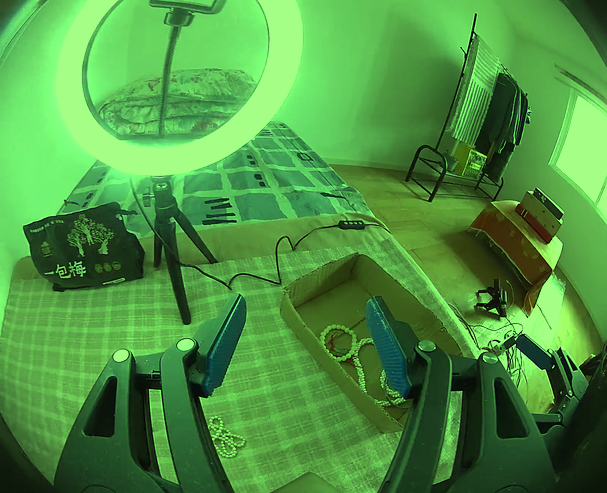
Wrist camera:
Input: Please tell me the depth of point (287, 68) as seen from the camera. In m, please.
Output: 0.18
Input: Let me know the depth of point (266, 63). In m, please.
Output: 0.17
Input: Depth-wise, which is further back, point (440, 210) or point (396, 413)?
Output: point (440, 210)
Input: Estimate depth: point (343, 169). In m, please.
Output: 1.70
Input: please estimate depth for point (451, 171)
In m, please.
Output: 1.64
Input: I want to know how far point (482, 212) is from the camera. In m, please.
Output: 1.26
